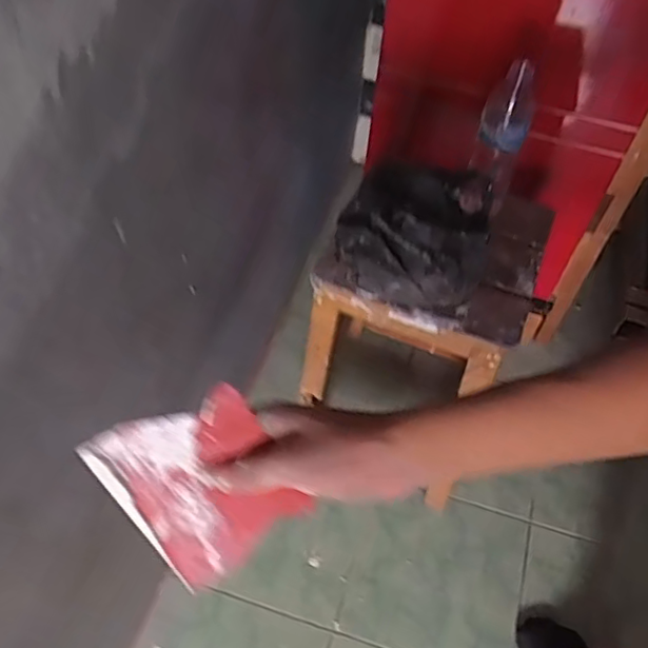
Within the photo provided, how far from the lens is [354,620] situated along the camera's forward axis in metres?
1.083

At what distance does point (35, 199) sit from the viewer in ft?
1.650

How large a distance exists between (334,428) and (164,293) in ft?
1.420

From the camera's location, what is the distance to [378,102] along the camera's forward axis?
1122mm

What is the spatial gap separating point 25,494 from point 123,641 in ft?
1.886

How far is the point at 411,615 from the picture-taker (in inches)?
43.67

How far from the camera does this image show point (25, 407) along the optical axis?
551 mm

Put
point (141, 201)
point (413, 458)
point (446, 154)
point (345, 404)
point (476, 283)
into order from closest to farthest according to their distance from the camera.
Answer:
point (413, 458) → point (141, 201) → point (476, 283) → point (446, 154) → point (345, 404)

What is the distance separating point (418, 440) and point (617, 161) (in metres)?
0.864

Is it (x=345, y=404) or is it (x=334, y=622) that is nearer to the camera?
(x=334, y=622)

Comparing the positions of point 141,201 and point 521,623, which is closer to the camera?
point 141,201

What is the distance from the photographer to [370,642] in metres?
1.063

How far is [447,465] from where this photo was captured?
39.0 cm

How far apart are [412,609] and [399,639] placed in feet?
0.194

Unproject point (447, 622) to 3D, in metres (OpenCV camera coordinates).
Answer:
(0.210, 0.509, 1.094)

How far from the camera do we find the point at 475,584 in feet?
3.724

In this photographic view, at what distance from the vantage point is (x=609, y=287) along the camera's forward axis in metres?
1.827

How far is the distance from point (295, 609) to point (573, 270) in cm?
81.6

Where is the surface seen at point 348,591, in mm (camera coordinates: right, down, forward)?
(42, 467, 1117)

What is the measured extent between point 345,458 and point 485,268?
0.554 metres

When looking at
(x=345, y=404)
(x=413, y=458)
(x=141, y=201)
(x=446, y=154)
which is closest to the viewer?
(x=413, y=458)

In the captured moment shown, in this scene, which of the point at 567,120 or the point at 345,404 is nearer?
the point at 567,120

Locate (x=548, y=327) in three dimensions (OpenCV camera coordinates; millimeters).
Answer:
(482, 7, 1385)
